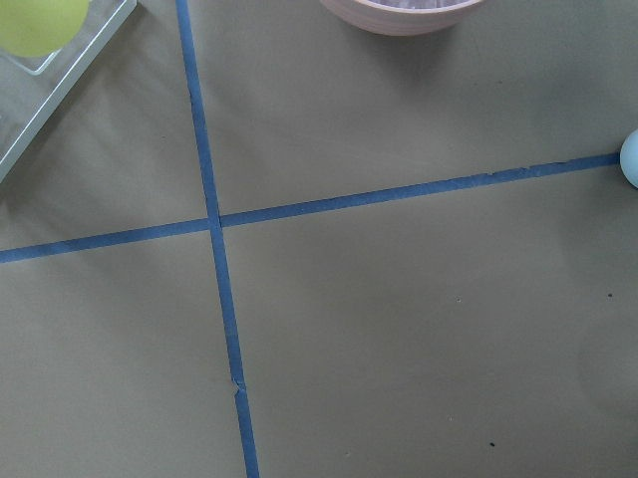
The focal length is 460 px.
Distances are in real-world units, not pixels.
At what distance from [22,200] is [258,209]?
194 millimetres

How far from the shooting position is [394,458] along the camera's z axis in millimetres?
376

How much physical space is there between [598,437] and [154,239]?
15.82 inches

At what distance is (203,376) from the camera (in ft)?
1.234

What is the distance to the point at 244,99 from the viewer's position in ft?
1.278

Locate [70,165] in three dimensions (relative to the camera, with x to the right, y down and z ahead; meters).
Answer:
(-0.206, -0.063, 0.383)

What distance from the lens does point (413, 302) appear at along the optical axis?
15.11 inches

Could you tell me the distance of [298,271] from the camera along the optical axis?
0.383 meters

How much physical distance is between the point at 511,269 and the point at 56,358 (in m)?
0.380

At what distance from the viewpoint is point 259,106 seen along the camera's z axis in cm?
39.0

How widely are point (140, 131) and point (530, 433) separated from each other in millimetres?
408

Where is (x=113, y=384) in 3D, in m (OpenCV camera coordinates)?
(-0.167, 0.116, 0.374)

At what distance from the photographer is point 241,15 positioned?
393 mm

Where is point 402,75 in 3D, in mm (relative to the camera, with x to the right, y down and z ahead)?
(70, -142, 394)

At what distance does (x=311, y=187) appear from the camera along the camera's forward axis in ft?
1.270

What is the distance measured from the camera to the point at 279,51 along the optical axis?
393 millimetres

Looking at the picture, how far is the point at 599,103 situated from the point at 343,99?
221 mm

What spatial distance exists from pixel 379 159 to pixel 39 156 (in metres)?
0.282
